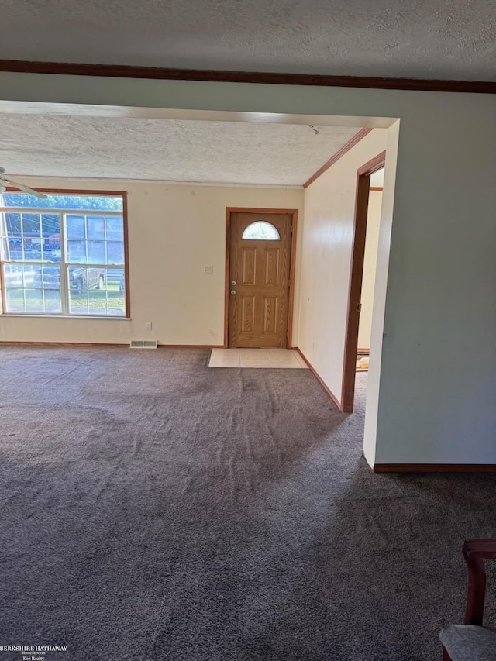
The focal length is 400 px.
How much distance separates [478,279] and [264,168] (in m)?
2.92

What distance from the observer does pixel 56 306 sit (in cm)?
607

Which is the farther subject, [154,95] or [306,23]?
[154,95]

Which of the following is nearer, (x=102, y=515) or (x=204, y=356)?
(x=102, y=515)

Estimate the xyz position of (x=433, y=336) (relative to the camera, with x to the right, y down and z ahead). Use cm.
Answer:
(120, 4, 260)

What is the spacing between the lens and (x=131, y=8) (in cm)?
167

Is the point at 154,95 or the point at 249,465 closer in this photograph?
the point at 154,95

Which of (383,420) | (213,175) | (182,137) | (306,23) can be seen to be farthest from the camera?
(213,175)

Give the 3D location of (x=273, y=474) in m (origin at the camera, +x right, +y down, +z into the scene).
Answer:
(0.16, 0.94, 2.64)

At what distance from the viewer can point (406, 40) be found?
188 cm

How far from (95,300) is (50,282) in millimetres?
699

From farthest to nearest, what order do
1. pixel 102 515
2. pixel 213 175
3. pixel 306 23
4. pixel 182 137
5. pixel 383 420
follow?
pixel 213 175 > pixel 182 137 > pixel 383 420 > pixel 102 515 > pixel 306 23

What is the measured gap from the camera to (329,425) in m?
3.48

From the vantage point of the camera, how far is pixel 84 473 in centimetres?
259

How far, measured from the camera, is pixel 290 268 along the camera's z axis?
5.97 m

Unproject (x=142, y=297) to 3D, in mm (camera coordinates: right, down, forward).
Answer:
(-1554, -482, 5969)

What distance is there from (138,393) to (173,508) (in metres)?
2.02

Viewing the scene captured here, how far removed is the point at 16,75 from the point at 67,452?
236 cm

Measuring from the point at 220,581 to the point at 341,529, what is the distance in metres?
0.72

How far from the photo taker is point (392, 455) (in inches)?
107

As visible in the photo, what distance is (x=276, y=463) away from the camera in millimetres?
2791

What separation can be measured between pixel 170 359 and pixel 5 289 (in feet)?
9.21

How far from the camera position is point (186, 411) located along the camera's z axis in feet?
11.9
